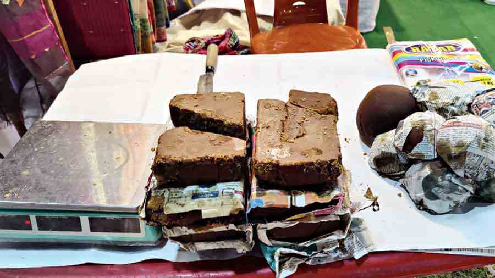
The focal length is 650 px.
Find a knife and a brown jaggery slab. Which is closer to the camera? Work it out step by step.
Knife: pixel (209, 70), depth ~ 178.7 cm
Brown jaggery slab: pixel (198, 157), depth ~ 114.3 cm
Depths: 114.3 < 178.7
Closer to the camera: brown jaggery slab
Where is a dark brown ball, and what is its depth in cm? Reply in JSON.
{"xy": [383, 111], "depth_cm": 141.5}
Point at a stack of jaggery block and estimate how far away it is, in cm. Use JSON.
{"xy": [203, 173], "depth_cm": 116.2}
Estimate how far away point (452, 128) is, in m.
1.271
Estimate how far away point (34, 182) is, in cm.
122.1
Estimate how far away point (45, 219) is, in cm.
119.6
